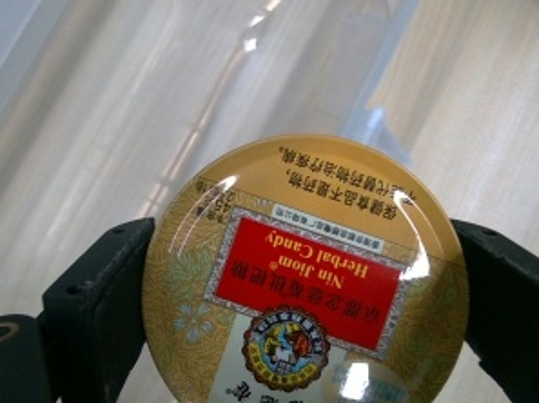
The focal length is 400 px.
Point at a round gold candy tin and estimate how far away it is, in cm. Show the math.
Pixel: (307, 293)
Endpoints: (144, 285), (465, 285)
Span in the image = 465 - 144 = 321 px
True span ≈ 6.6 cm
Distance from the camera = focal length × true span / span in the image = 400 × 6.6 / 321 = 8.2 cm
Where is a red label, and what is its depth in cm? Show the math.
Pixel: (285, 269)
Endpoints: (227, 255), (388, 311)
Span in the image = √((388 - 227)² + (311 - 255)²) = 170 px
True span ≈ 3.4 cm
Distance from the camera = focal length × true span / span in the image = 400 × 3.4 / 170 = 8.0 cm
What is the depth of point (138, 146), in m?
0.246
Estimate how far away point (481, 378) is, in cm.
22.7
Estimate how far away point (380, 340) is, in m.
0.079
